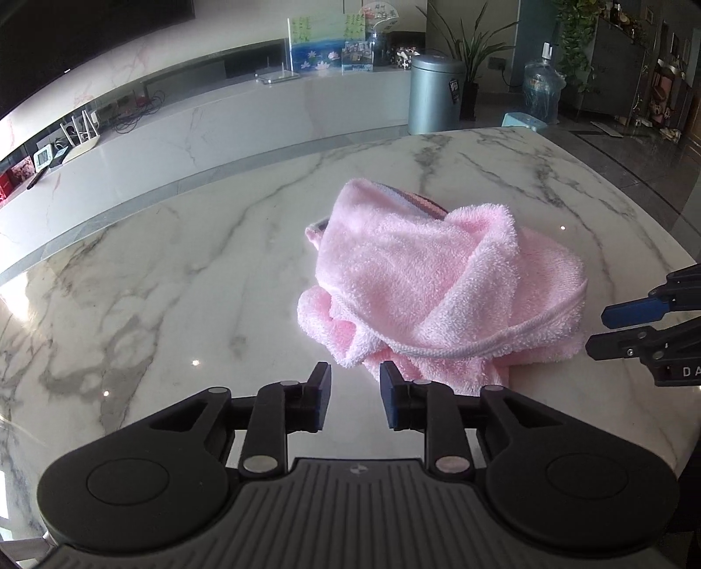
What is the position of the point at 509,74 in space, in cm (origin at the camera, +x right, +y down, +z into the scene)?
(101.3, -143.0, 160.2)

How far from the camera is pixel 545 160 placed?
0.433 m

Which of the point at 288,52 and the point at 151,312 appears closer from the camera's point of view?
the point at 151,312

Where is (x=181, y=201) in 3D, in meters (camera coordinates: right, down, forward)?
(-0.225, -0.119, 0.370)

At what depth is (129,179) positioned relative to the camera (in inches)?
41.18

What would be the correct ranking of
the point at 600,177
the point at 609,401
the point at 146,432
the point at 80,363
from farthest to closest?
the point at 600,177 > the point at 80,363 > the point at 609,401 > the point at 146,432

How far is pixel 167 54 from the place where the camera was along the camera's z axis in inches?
36.86

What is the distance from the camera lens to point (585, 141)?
1472mm

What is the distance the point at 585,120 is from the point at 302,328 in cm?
271.0

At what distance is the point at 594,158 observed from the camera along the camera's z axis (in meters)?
1.308

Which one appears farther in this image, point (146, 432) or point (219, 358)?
point (219, 358)

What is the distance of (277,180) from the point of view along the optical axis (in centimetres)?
38.6

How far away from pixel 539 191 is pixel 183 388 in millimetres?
448

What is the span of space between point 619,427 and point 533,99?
2.079 meters

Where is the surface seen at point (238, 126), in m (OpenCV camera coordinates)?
(-0.460, -0.665, 1.123)

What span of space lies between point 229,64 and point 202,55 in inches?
5.75

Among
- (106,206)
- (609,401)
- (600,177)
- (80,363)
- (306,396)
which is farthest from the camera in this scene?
(106,206)

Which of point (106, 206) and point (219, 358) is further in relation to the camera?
point (106, 206)

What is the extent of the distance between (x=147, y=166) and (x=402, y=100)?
3.786 feet

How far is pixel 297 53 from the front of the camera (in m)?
1.147

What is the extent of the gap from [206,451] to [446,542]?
2.05 inches

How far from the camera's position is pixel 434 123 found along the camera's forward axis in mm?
1230

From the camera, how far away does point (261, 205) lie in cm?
35.1
